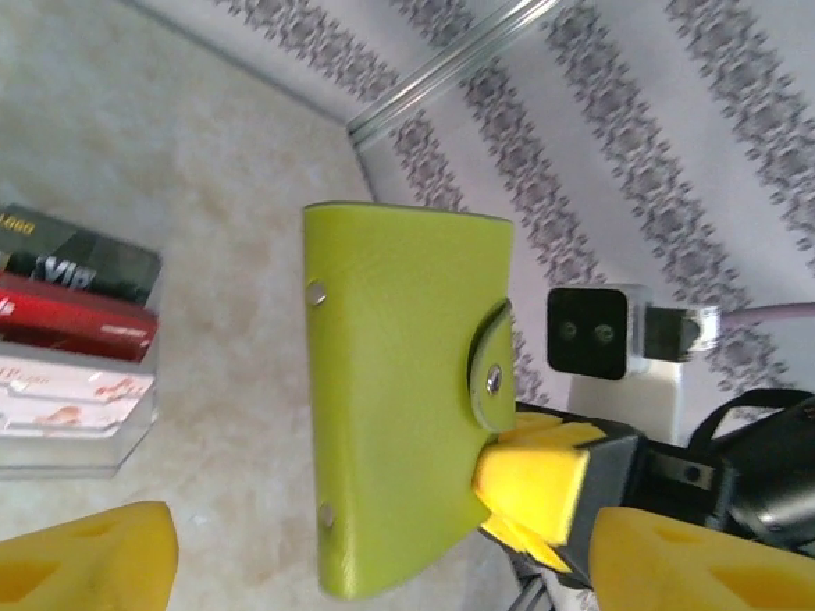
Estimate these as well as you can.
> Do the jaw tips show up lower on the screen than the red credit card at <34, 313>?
Yes.
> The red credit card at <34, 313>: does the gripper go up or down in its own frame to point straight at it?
Go down.
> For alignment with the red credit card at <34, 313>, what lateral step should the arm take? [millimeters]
174 millimeters left or so.
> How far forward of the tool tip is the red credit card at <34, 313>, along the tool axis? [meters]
About 0.177 meters, forward only.
